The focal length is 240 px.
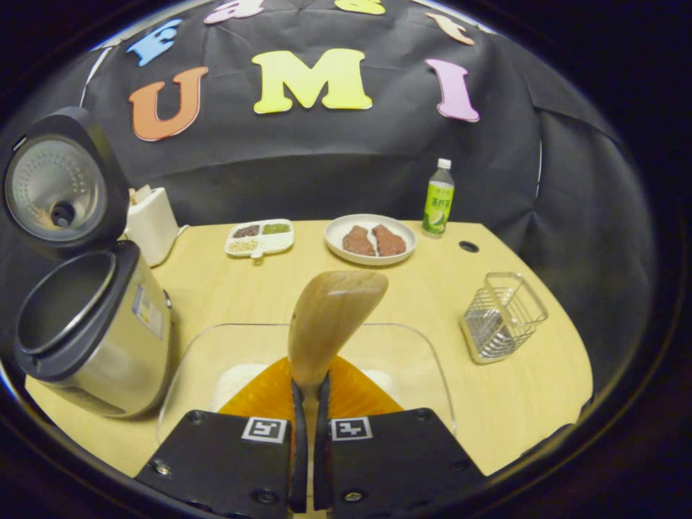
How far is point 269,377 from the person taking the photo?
4.00 inches

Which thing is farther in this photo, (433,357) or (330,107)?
(330,107)

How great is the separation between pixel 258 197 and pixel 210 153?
0.23 meters

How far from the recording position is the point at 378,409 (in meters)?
0.08

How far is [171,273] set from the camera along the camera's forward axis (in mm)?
391

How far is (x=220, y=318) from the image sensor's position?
1.017 ft

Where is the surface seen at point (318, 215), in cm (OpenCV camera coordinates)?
(-8.4, -15.8, 70.9)

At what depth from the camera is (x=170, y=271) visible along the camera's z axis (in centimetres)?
39.7

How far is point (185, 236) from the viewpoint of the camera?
1.752 ft

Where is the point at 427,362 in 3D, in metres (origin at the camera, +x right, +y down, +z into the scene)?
(0.116, 0.151, 0.267)

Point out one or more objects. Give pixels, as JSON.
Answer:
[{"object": "cooker", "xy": [127, 353]}, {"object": "table", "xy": [508, 404]}]

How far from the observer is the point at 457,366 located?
0.852 ft

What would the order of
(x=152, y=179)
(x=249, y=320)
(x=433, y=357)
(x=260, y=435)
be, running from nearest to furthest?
(x=260, y=435) → (x=433, y=357) → (x=249, y=320) → (x=152, y=179)

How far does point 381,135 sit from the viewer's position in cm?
59.7

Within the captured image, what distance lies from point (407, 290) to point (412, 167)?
48.1 cm

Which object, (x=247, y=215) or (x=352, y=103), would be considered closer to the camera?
(x=352, y=103)

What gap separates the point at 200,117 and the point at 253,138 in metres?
0.20

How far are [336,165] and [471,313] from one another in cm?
56.2
